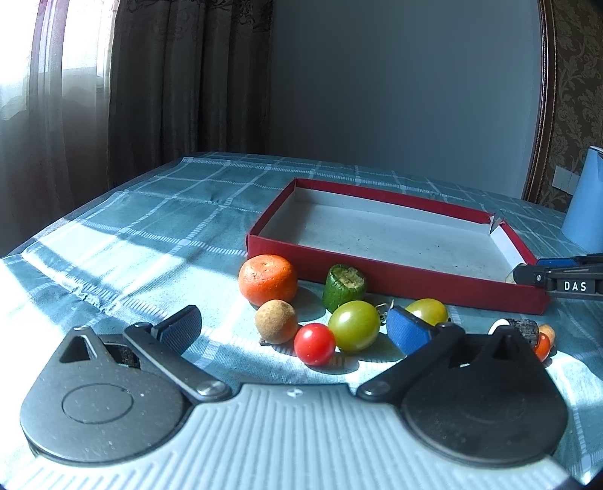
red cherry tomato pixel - <315, 343>
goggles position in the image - goggles not found
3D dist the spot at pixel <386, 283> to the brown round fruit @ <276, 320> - 10.3 cm
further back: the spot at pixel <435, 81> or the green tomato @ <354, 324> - the spot at pixel <435, 81>
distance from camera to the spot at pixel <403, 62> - 95.9 cm
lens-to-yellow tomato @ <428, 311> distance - 17.4 cm
